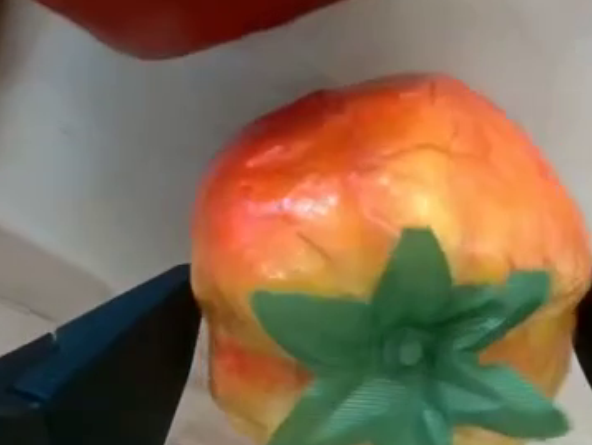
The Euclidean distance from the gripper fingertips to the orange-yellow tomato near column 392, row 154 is 0.041 metres.
